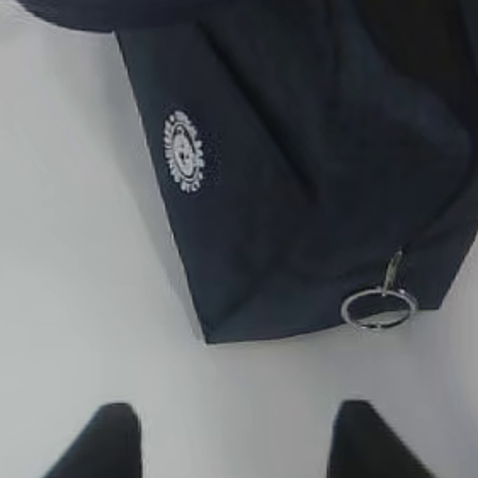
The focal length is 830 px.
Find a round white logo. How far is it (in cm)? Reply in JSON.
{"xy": [187, 150], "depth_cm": 31.9}
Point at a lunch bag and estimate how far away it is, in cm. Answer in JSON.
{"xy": [324, 118], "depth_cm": 23.8}
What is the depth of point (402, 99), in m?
0.226
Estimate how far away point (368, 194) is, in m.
0.252
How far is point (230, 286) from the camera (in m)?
0.319
